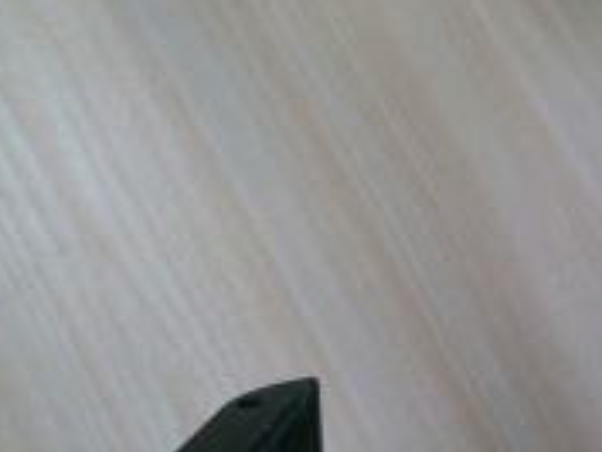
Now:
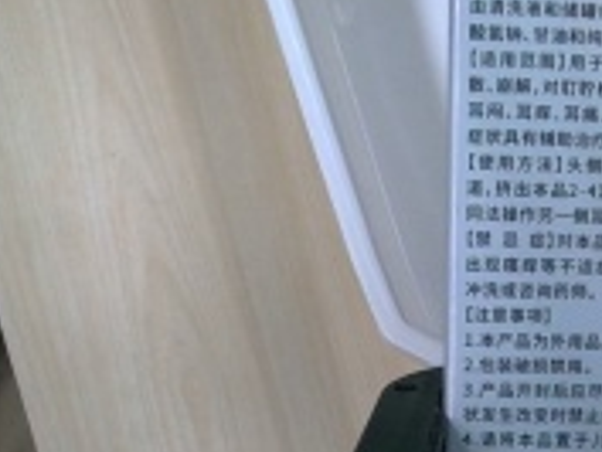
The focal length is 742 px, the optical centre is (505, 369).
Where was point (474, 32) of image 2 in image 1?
moved
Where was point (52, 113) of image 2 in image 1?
out of view
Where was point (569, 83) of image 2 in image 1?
moved
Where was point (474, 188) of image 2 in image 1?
moved
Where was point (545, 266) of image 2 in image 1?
moved
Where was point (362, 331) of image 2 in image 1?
out of view
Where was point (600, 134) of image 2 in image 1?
moved
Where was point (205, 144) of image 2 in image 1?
out of view
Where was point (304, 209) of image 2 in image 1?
out of view
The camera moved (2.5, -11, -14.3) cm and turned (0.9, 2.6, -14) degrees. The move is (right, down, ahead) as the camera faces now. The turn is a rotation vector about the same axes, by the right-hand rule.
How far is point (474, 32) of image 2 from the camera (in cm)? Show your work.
Same point in image 1: it moved, so can't triangulate
Estimated depth: about 8.8 cm
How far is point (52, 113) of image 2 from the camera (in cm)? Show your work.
Same point in image 1: out of view, so can't triangulate
Estimated depth: about 32.3 cm
